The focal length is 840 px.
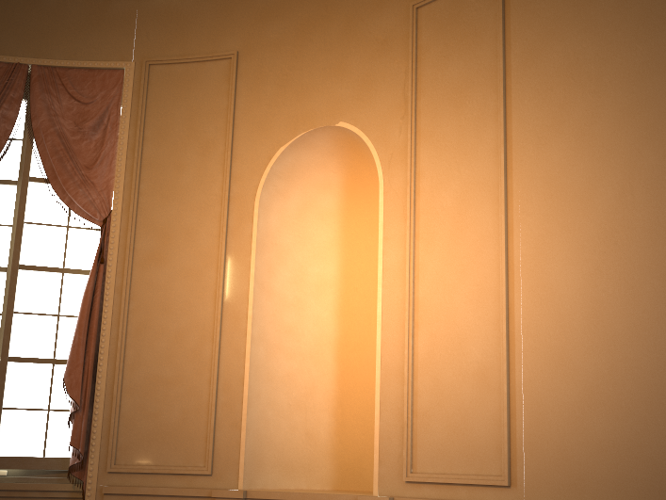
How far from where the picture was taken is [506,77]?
440cm

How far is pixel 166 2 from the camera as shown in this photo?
239 inches

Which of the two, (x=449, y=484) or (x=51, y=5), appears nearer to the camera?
(x=449, y=484)

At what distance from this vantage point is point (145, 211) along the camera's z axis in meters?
5.69

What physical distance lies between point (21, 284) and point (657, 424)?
4238mm

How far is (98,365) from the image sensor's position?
5.46 meters

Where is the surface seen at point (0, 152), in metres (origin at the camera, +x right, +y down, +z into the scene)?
(-2.26, -0.66, 5.85)

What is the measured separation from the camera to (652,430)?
125 inches

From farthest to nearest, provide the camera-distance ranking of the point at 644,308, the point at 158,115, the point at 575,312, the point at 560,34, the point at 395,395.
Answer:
the point at 158,115 → the point at 395,395 → the point at 560,34 → the point at 575,312 → the point at 644,308

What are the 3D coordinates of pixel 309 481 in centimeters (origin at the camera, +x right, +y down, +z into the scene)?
(-15, 146, 525)

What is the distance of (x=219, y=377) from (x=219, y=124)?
1.70 metres

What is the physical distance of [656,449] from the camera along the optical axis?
315 centimetres

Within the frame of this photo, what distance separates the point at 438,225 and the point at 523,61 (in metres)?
0.98

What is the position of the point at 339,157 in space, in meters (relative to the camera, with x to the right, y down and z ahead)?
(0.05, -0.61, 5.56)

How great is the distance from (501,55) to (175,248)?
2467 millimetres

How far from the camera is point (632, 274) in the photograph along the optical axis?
3.41 meters

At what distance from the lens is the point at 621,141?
11.8ft

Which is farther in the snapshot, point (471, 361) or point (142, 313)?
point (142, 313)

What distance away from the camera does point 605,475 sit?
340 centimetres

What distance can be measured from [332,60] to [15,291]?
2596 millimetres

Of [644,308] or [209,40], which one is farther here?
[209,40]

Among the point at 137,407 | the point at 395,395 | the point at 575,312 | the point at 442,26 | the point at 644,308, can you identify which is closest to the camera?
the point at 644,308

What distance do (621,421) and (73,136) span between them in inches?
165
